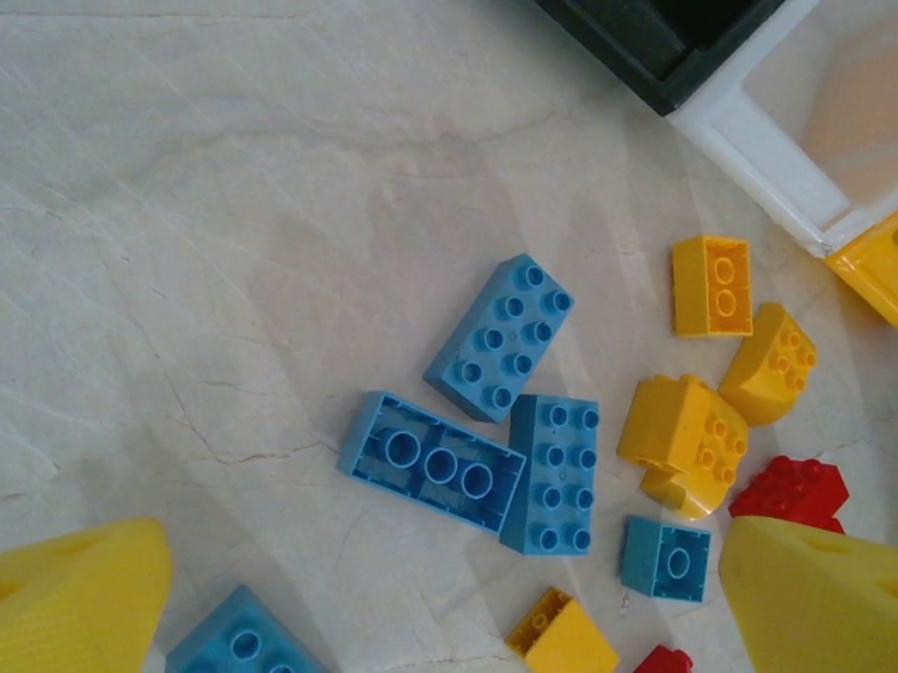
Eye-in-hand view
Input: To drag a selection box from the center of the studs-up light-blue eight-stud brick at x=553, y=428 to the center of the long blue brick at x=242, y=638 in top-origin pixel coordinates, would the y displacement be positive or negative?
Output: positive
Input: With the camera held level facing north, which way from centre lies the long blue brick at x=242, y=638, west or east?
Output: west
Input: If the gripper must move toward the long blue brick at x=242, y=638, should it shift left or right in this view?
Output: left
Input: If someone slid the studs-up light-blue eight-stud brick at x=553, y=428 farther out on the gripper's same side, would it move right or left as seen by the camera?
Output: right
